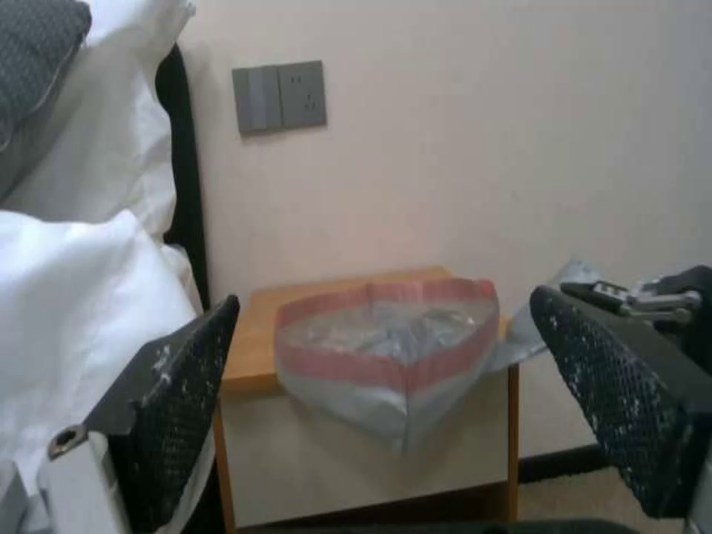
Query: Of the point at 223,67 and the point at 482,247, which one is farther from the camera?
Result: the point at 482,247
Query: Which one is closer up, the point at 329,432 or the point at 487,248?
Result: the point at 329,432
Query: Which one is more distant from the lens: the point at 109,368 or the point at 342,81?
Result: the point at 342,81
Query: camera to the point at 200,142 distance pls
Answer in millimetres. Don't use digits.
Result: six hundred ninety-two millimetres
